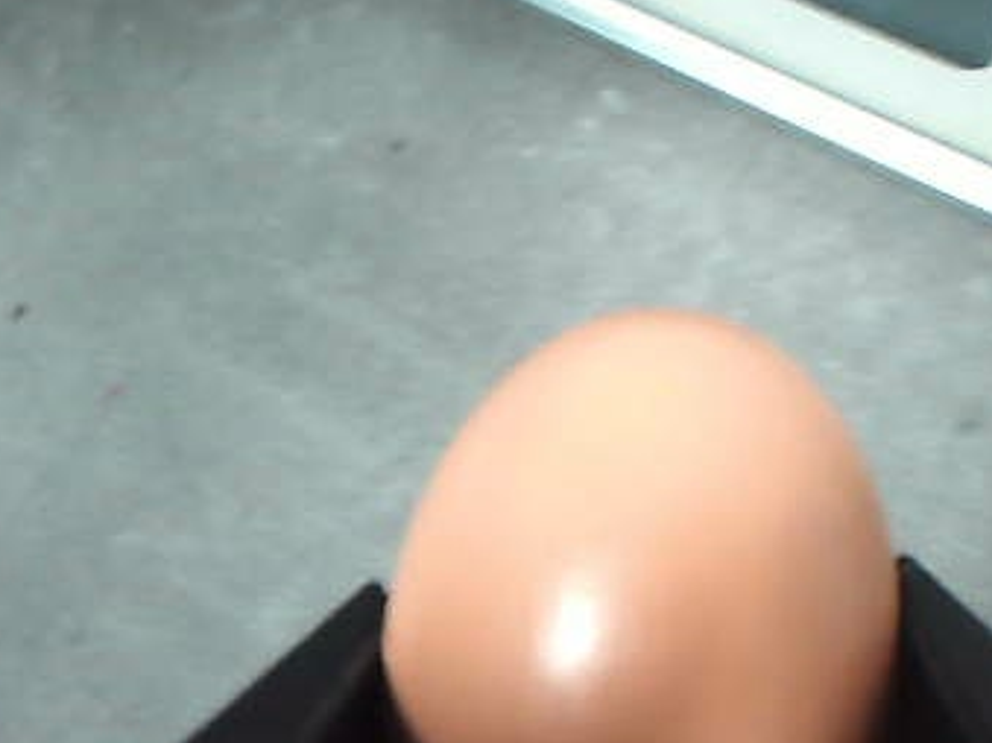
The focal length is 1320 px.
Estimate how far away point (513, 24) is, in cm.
42.9
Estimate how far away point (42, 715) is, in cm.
34.7
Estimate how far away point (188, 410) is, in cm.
38.0
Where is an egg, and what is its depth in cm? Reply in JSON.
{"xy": [639, 639], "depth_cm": 8.8}
